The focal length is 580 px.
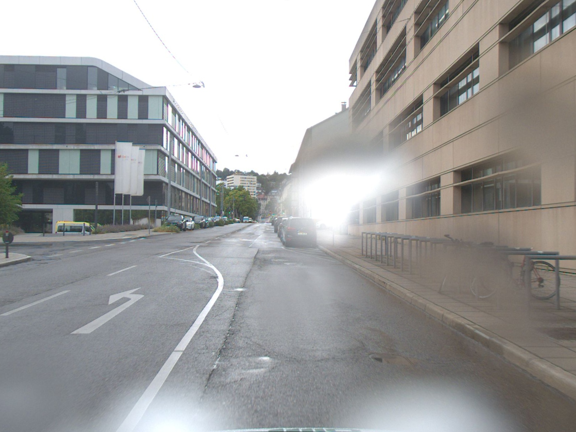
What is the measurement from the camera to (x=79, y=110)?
251 ft

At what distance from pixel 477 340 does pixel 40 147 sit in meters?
75.5

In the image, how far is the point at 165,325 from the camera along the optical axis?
837cm

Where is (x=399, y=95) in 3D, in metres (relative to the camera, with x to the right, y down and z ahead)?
(6.63, -6.81, 34.50)

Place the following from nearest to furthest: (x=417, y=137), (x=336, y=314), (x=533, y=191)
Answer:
(x=336, y=314) < (x=533, y=191) < (x=417, y=137)

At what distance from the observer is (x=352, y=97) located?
5435cm

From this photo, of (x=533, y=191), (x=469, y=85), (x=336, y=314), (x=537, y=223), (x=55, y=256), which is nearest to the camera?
(x=336, y=314)

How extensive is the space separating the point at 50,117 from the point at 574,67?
73337 mm

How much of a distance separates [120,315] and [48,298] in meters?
2.59

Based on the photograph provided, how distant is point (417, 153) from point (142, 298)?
2189 cm

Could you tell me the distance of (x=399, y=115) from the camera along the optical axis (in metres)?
34.6

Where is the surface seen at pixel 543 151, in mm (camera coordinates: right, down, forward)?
(7108, -1712, 16239)

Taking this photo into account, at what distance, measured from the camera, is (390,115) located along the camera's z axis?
36.8m

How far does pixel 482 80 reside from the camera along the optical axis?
68.9 feet

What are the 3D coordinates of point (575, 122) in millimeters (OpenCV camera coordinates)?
(7190, -2226, 14594)

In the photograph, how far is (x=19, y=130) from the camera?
76.1 meters

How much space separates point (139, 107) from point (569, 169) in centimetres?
6862

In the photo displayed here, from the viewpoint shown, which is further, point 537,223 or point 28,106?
point 28,106

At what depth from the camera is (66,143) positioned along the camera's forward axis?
250 feet

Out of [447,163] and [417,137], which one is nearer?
[447,163]

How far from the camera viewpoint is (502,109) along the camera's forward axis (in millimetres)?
19167

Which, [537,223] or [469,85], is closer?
[537,223]

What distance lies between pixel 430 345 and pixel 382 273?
8.35 meters
